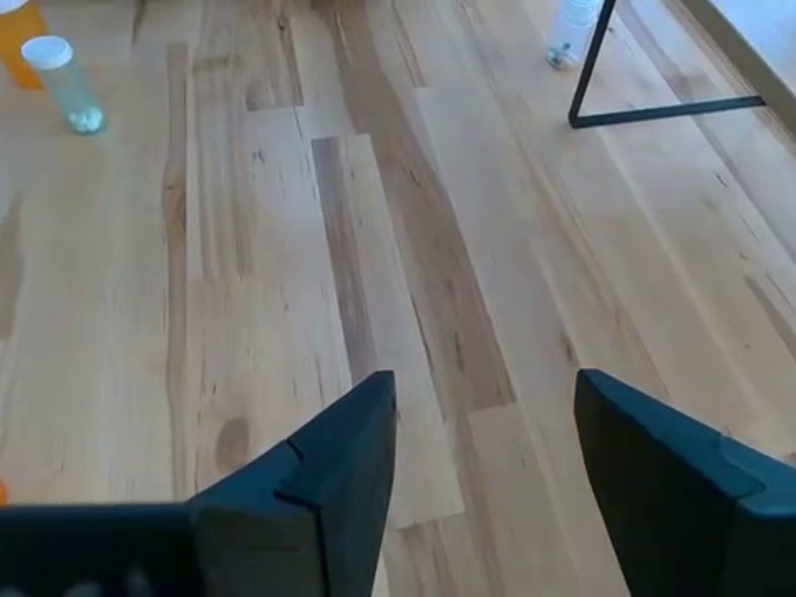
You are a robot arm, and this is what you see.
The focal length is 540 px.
> In the hand cam, gripper up or down to aim squarely at the white cap at <47, 52>?
up
> lateral offset of the white cap at <47, 52> from the gripper fingers? Measure in millimeters.
left: 268
> How far forward until the jaws are level with the white cap at <47, 52>? Measure in millimeters. Leave out the unit.
283
